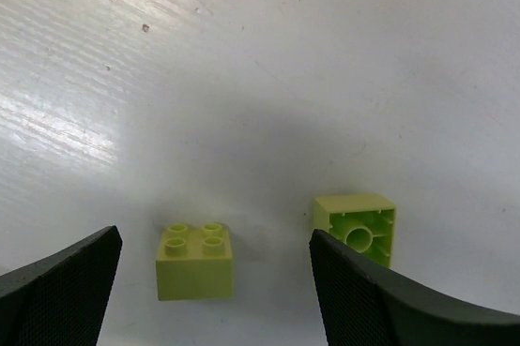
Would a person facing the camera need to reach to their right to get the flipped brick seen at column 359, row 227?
No.
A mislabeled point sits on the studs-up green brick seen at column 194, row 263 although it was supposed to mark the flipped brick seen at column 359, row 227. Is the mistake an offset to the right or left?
Left.
